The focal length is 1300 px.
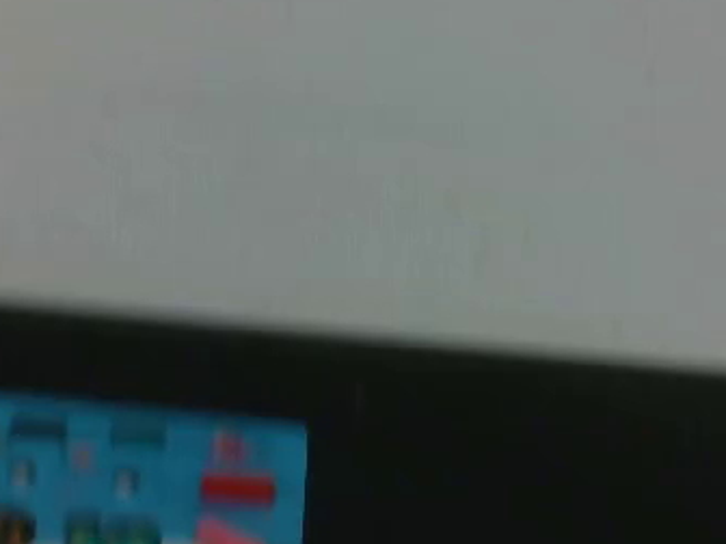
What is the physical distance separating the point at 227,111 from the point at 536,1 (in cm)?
15.7

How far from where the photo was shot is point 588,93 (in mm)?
636

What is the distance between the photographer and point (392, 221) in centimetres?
67.3

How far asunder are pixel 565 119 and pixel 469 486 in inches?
7.33

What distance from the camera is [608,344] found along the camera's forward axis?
71.4 centimetres

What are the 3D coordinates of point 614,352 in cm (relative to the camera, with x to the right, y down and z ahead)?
(13.7, 4.4, 71.0)

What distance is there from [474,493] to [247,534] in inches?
4.30

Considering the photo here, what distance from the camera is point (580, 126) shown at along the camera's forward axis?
64.5 centimetres

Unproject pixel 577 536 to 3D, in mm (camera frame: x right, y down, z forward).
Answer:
(95, 118, 580)

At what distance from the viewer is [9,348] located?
25.45 inches

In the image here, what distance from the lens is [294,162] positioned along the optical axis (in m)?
0.655

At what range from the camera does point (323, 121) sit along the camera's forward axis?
2.110 ft

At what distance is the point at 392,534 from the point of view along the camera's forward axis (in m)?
0.566

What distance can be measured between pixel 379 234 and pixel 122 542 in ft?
0.721

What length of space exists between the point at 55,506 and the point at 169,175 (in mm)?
186

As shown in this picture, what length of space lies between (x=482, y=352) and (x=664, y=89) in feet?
0.532

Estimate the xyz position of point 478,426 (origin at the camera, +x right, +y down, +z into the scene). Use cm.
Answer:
(5.7, 7.6, 63.9)

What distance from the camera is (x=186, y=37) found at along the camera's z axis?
620 millimetres
